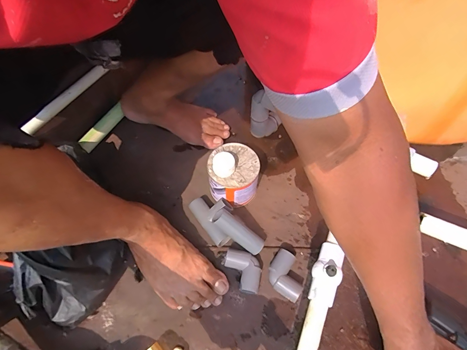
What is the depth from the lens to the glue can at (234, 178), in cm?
57.5
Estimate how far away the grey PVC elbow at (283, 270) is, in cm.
51.2
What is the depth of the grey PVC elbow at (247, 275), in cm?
52.1
